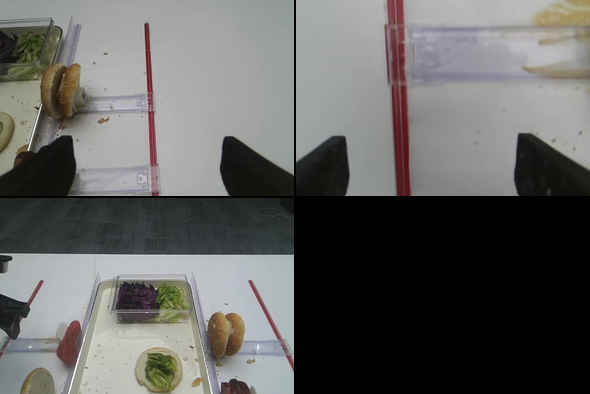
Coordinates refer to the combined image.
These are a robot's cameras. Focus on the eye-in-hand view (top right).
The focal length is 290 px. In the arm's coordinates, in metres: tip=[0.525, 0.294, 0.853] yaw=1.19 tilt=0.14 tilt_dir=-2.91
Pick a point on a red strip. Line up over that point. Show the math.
Red strip: at (398, 102)
Where the gripper would land: (439, 97)
Offset right in the image ≈ -0.030 m
Offset up in the image ≈ -0.004 m
Image right, in the arm's axes = (cos(yaw), sin(yaw)) = (cos(1.19), sin(1.19)) = (0.372, 0.928)
Image up, in the arm's axes = (-sin(yaw), cos(yaw)) = (-0.928, 0.372)
Move = offset right · image right + offset up · image up = -0.030 · (0.372, 0.928) + (-0.004) · (-0.928, 0.372) = (-0.007, -0.029) m
New position = tip + move = (0.525, 0.294) + (-0.007, -0.029) = (0.518, 0.265) m
Length of the move = √((-0.007)² + (-0.029)²) = 0.030 m
Lined up before moving (within 0.02 m)? 0.030 ≥ 0.02, so no
